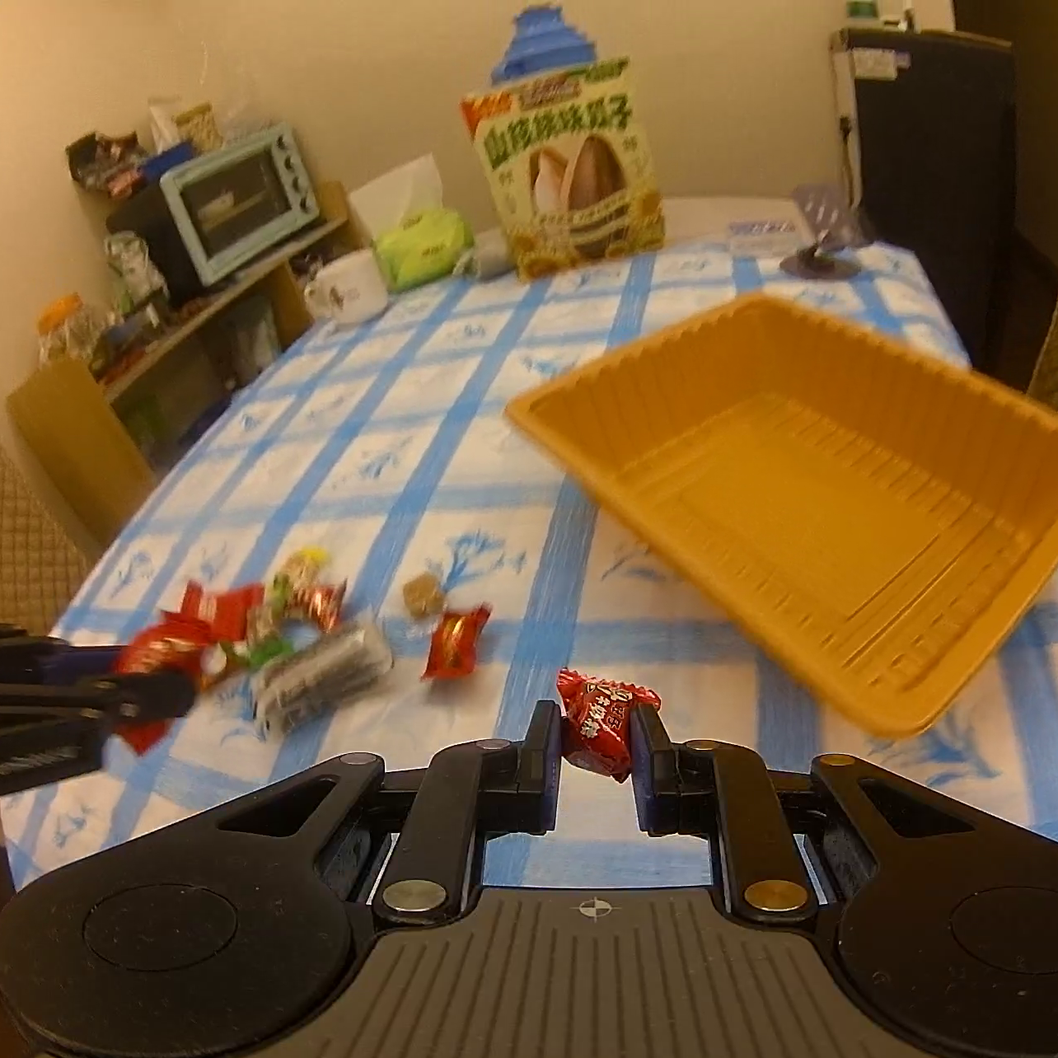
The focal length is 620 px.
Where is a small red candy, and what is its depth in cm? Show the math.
Position in the image: (597, 708)
Edge pixels: (581, 767), (612, 681)
Apparent size = sqrt((612 - 581)^2 + (767 - 681)^2) = 91 px
True size: about 2.1 cm
Distance from the camera = focal length * true size / apparent size = 620 * 2.1 / 91 = 14.3 cm
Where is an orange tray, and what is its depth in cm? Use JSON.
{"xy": [873, 503], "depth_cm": 32.3}
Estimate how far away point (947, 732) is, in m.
0.224
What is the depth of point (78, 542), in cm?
101.8
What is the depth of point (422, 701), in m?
0.292
